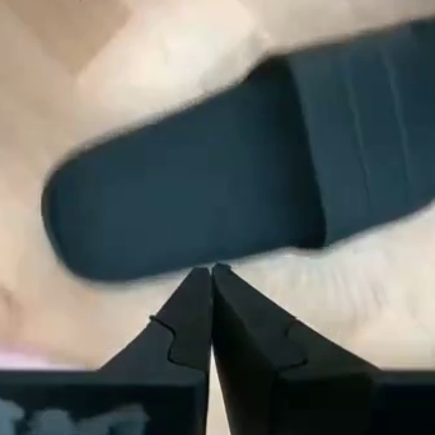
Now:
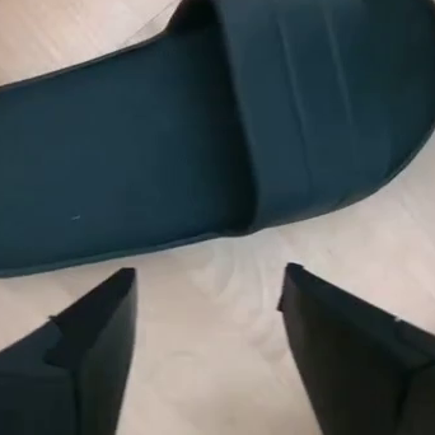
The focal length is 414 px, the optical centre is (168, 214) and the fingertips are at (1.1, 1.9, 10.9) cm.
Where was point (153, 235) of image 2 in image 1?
[235, 248]
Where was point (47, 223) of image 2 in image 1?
[148, 238]
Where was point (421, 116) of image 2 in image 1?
out of view
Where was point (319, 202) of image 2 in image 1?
[381, 221]
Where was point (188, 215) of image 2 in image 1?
[265, 231]
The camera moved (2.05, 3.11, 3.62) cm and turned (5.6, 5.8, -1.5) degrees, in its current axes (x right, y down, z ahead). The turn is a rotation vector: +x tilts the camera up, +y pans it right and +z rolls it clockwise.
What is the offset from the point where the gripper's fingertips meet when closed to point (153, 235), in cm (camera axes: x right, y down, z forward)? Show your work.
Match in image 1: (235, 248)
Lens distortion: small
Corrected for the turn = (235, 248) rotated by (-5.6, -5.8, 1.5) degrees = (192, 290)
Disparity in y = 290 - 235 = 55 px
Pixels from centre = 290 - 214 = 76 px
Depth = (focal length * move down - pixels from centre * move ahead) / disparity = (414 * 3.11 - 76 * 3.62) / 55 = (1287.54 - 275.12) / 55 = 1012.42 / 55 = 18.4 cm
Right of the camera = (x - centre x) * depth / focal length = (153 - 168) * 18.4 / 414 = -0.7 cm
Down from the camera = (y - centre y) * depth / focal length = (235 - 214) * 18.4 / 414 = 0.9 cm
Offset = (right, down, depth) - fingertips = (-0.7, 0.9, 18.4) - (1.1, 1.9, 10.9) = (-1.8, -1.0, 7.5) cm
Is that point where the fingertips would close? no
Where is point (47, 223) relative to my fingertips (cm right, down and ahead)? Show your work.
Match in image 1: (148, 238)
Lens distortion: small
Corrected for the turn = (148, 238) rotated by (-5.6, -5.8, 1.5) degrees = (104, 278)
Disparity in x = 104 - 47 = 57 px
Pixels from centre = 104 - 168 = -64 px
Depth = (focal length * move right - pixels from centre * move ahead) / disparity = (414 * 2.05 - (-64) * 3.62) / 57 = (848.7 - (-231.68)) / 57 = 1080.38 / 57 = 19.0 cm
Right of the camera = (x - centre x) * depth / focal length = (47 - 168) * 19.0 / 414 = -5.6 cm
Down from the camera = (y - centre y) * depth / focal length = (223 - 214) * 19.0 / 414 = 0.4 cm
Offset = (right, down, depth) - fingertips = (-5.6, 0.4, 19.0) - (1.1, 1.9, 10.9) = (-6.7, -1.5, 8.1) cm
Is that point where the fingertips would close? no
